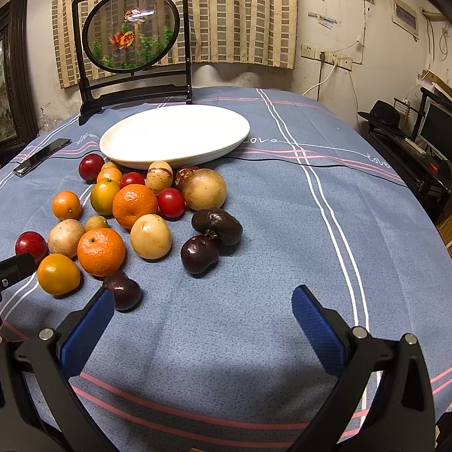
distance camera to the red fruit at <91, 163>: 0.265m
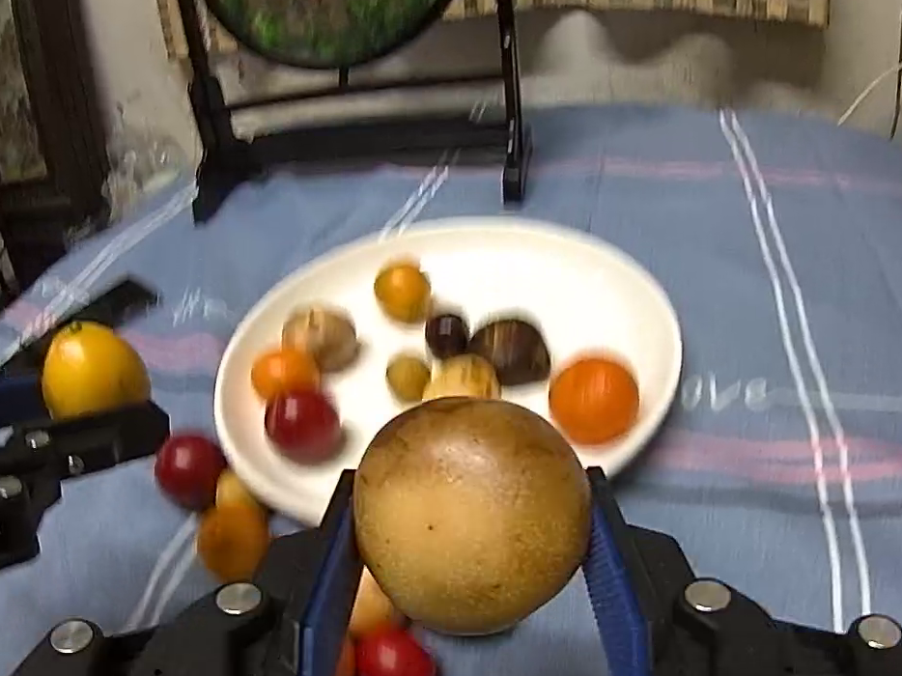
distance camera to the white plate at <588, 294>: 0.363m
